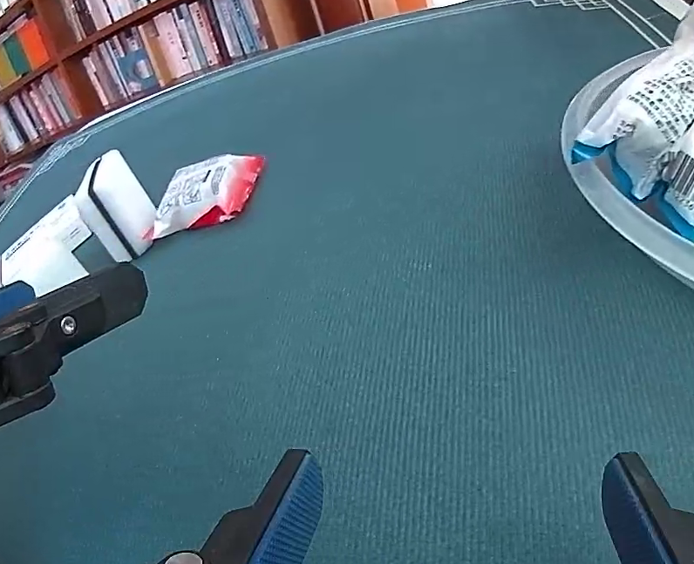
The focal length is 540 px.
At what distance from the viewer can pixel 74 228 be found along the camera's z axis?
1.254 ft

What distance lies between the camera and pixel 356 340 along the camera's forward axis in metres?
0.214

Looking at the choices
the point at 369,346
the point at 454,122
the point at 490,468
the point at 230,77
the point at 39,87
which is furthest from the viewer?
the point at 39,87

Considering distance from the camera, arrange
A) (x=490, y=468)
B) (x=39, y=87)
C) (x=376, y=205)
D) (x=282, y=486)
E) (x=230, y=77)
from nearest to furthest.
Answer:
(x=282, y=486) < (x=490, y=468) < (x=376, y=205) < (x=230, y=77) < (x=39, y=87)

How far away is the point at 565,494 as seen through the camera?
137mm

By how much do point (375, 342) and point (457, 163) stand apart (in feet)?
0.408

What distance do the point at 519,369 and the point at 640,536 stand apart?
0.101 metres

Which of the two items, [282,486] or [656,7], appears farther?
[656,7]

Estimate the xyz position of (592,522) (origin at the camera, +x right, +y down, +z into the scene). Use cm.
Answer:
(6.6, 6.8, 12.8)

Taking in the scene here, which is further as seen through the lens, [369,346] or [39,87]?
[39,87]

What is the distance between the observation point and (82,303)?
15.0 cm

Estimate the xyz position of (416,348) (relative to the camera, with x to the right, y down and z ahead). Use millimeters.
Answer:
(26, 25, 199)

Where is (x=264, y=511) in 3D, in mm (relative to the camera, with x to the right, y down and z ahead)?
(-17, 42, 93)

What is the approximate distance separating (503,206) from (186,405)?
0.170 meters

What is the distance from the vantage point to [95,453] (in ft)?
0.723

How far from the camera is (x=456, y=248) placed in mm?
233

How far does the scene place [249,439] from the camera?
0.196 m

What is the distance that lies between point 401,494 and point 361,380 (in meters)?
0.051

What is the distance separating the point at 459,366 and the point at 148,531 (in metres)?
0.135

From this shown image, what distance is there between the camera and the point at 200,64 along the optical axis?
56.45 inches

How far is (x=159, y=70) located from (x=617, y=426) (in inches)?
64.66

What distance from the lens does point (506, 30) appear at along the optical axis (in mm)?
420

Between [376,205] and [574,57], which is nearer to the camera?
[376,205]
